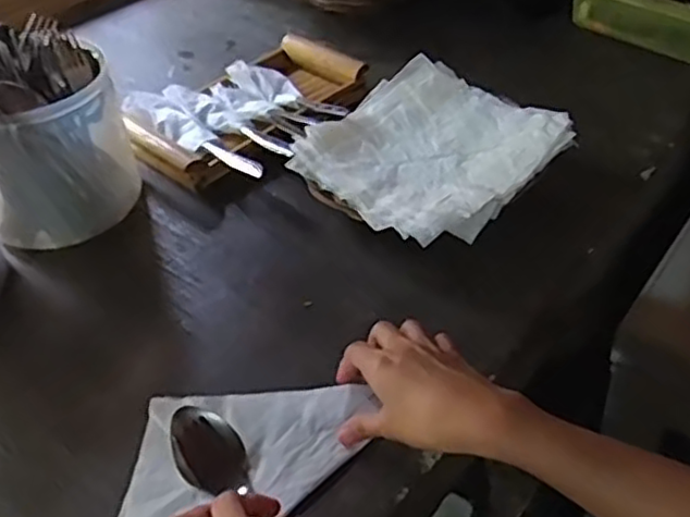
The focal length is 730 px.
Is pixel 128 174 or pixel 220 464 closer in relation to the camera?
pixel 220 464

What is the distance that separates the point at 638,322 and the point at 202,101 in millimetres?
502

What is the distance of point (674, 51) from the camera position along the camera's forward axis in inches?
32.74

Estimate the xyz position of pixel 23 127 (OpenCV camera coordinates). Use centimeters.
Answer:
(-24.5, -10.3, 59.1)

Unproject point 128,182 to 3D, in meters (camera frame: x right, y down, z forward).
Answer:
(-0.197, -0.073, 0.700)

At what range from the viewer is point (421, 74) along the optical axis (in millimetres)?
755

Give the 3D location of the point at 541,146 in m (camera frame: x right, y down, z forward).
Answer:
(0.179, -0.102, 0.641)

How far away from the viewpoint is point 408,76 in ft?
2.49

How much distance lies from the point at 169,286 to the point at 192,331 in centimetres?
6.1

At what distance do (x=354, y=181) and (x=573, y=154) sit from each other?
0.686 ft

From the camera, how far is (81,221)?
667mm

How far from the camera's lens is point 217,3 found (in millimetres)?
1035

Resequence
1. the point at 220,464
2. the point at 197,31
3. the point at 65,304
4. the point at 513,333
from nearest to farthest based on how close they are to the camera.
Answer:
the point at 220,464
the point at 513,333
the point at 65,304
the point at 197,31

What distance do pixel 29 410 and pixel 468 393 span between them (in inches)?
12.43

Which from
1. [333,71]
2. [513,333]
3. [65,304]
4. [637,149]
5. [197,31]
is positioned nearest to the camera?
[513,333]

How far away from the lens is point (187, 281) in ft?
2.10

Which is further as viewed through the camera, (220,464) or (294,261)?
(294,261)

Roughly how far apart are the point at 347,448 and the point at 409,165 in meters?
0.28

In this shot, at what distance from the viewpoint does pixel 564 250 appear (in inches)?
25.06

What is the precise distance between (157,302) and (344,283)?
15.1 cm

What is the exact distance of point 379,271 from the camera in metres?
0.62

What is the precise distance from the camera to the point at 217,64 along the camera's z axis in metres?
0.92

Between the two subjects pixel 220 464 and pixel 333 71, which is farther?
pixel 333 71
